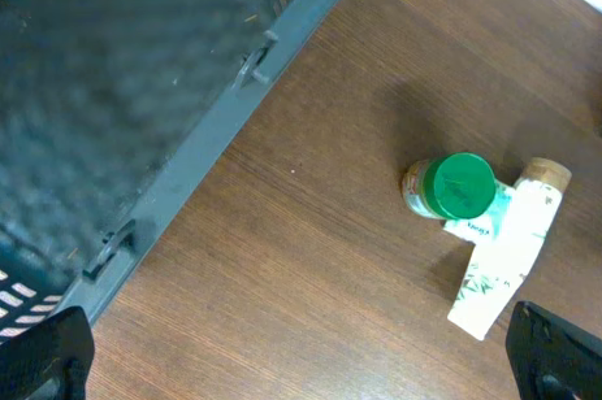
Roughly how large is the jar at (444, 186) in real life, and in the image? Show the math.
Physical span ~ 9.5 cm
Opposite edges: (402, 186), (496, 186)
Span in the image = 496 - 402 = 94 px
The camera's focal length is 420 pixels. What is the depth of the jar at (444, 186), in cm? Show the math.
Distance from the camera = focal length * physical span / span in the image = 420 * 9.5 / 94 = 42.4 cm
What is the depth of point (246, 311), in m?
0.452
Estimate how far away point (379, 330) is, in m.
0.474
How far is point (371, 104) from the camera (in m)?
0.487
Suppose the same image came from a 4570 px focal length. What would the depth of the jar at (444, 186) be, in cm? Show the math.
Distance from the camera = focal length * physical span / span in the image = 4570 * 9.5 / 94 = 461.9 cm
